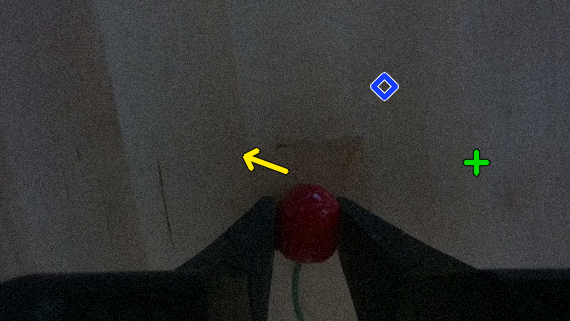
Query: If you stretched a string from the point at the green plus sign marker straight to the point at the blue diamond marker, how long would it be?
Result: 4.8cm
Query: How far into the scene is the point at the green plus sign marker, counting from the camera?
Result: 11.3cm
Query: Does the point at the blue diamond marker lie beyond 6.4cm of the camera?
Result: Yes
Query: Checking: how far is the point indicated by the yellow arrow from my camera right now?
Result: 11.3cm
